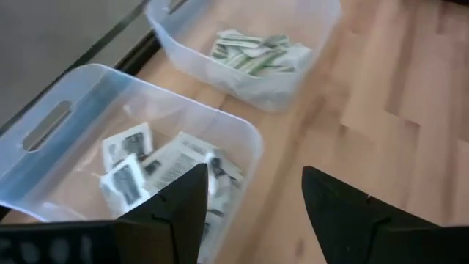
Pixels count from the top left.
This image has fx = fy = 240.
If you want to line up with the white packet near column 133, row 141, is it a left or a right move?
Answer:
In the photo, the white packet near column 133, row 141 is found to the left of the gripper.
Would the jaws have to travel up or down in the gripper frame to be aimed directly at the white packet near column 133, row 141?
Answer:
In the gripper's own frame, pointing straight at the white packet near column 133, row 141 requires the gripper to move down.
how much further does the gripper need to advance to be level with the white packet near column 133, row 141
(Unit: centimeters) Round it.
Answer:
The fingertips would draw even with the white packet near column 133, row 141 after a forward move of 15 cm.
